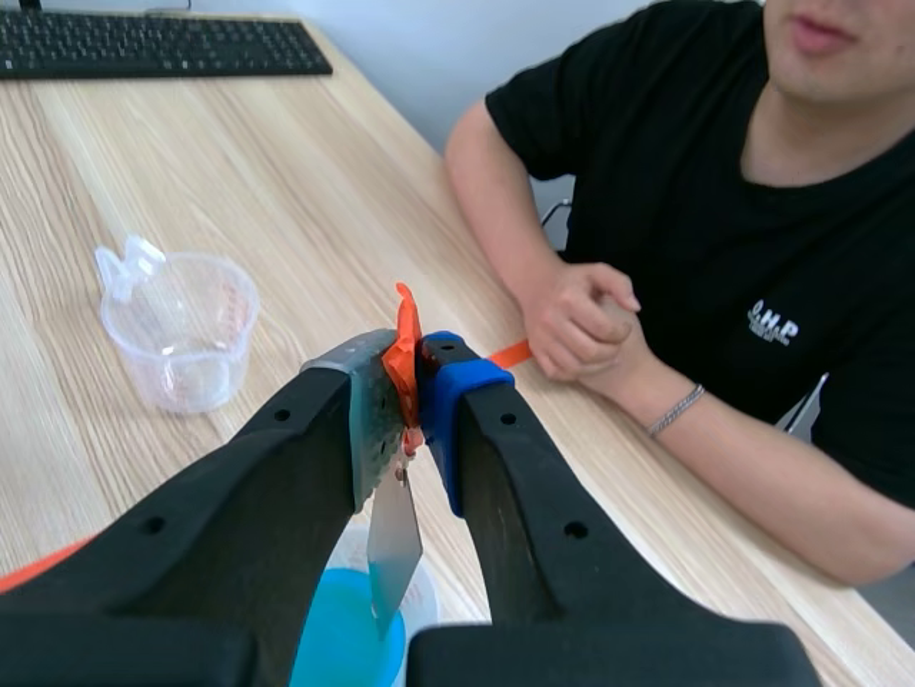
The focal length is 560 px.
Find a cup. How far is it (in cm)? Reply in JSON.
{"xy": [179, 311], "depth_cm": 41.3}
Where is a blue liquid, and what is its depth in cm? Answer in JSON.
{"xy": [340, 650], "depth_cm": 33.0}
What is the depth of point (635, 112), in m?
0.56
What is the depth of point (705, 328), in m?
0.58
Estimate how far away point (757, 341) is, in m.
0.55
